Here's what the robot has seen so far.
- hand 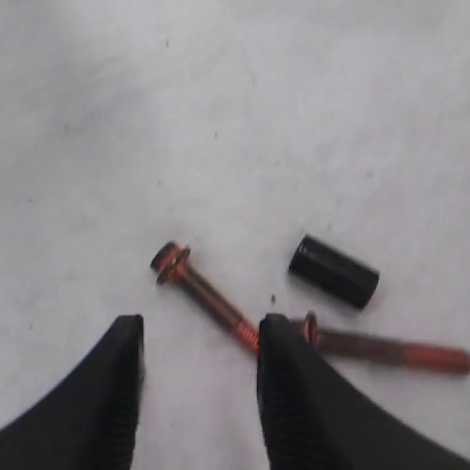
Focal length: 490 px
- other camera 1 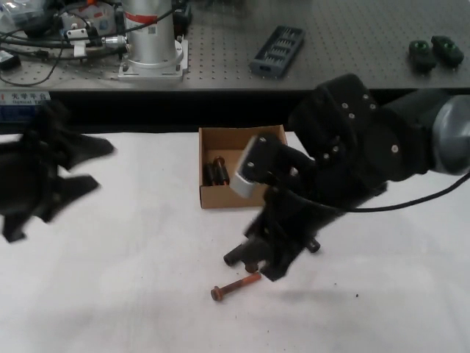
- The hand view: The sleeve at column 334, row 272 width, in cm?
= 1.8
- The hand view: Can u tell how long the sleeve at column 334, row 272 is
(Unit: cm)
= 3.5
